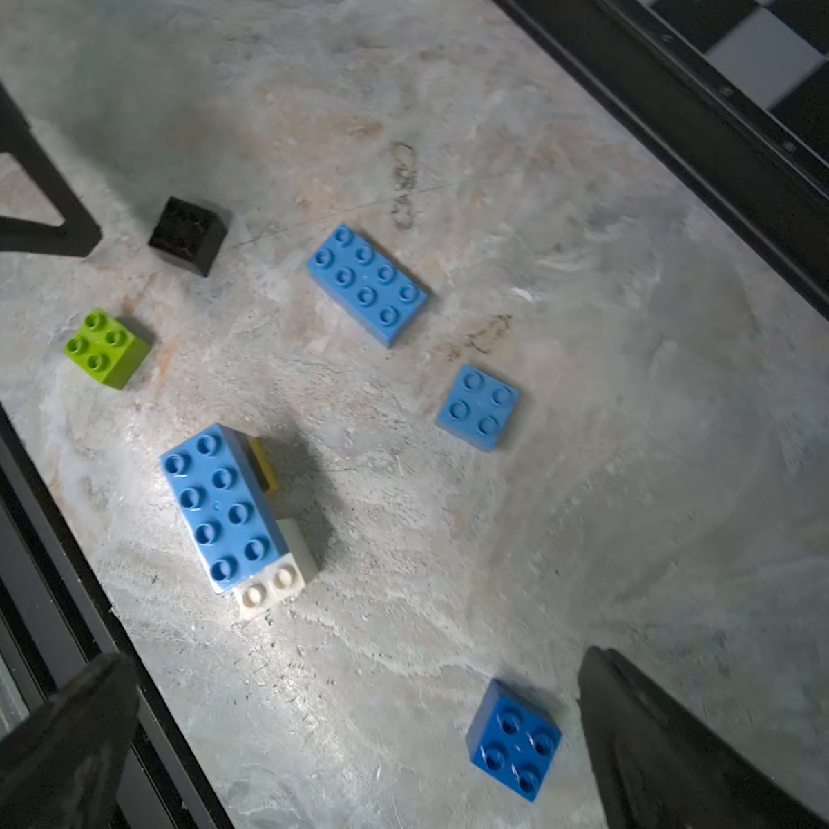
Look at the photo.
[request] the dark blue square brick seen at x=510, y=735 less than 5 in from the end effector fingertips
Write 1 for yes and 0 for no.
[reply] 0
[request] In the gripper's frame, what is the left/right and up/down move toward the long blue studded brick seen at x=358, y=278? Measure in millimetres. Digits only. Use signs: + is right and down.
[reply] [3, -35]
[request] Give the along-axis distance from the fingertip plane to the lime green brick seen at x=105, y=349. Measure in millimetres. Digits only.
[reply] 181
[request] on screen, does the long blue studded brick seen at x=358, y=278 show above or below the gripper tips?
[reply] above
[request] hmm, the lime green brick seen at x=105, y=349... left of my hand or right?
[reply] left
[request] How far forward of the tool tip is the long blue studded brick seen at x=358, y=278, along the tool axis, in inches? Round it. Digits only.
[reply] 7
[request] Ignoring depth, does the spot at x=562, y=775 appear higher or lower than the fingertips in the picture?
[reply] lower
